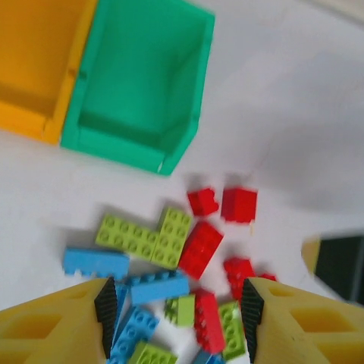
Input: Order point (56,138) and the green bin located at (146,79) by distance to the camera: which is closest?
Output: Point (56,138).
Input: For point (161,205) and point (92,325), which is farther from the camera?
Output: Point (161,205).
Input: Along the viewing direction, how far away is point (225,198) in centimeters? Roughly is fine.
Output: 39 centimetres.
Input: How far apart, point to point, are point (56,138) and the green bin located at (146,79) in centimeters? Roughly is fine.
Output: 14 centimetres.
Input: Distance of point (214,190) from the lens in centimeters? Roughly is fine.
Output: 39 centimetres.
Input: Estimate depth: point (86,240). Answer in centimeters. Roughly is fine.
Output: 32 centimetres.
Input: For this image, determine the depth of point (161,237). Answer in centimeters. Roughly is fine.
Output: 33 centimetres.
